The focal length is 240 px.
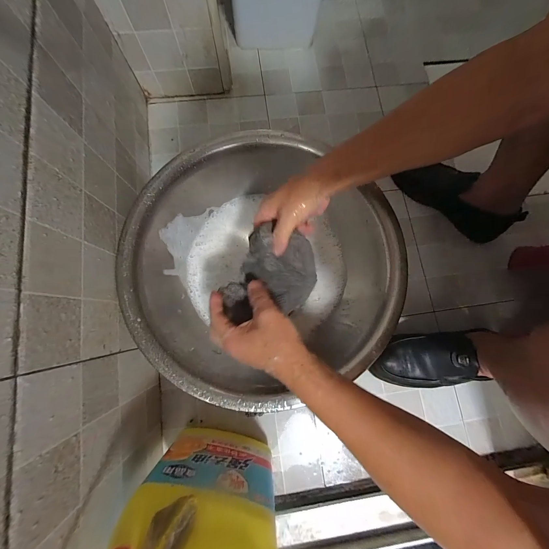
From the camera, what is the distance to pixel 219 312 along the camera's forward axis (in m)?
0.322

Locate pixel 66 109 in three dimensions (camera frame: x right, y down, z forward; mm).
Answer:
(-273, -216, 315)

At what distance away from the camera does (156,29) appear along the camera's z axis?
18.27 inches

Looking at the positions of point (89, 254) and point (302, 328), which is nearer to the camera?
point (89, 254)

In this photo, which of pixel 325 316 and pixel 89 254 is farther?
pixel 325 316

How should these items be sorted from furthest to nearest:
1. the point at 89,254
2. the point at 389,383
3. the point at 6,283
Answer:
1. the point at 389,383
2. the point at 89,254
3. the point at 6,283

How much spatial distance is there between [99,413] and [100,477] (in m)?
0.074

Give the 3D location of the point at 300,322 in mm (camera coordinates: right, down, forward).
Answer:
(54, 101, 505)

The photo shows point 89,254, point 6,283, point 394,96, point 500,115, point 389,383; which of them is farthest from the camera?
point 394,96

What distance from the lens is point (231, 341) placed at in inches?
11.27

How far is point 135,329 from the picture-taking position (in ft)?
1.175

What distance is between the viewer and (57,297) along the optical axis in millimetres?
267

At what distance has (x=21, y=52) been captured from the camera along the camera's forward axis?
260mm

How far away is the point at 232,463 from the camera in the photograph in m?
0.362

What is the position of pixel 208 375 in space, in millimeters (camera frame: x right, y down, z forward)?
(-102, 156, 372)

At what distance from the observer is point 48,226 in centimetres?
26.6

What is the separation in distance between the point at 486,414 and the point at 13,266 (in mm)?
785

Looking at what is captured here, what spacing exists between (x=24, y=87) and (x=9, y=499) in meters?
0.392

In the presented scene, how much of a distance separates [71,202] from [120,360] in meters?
0.230

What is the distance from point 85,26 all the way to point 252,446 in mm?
739

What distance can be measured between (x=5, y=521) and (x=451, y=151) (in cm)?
57.2

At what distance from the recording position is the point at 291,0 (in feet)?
2.409

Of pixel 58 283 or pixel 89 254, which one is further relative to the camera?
pixel 89 254
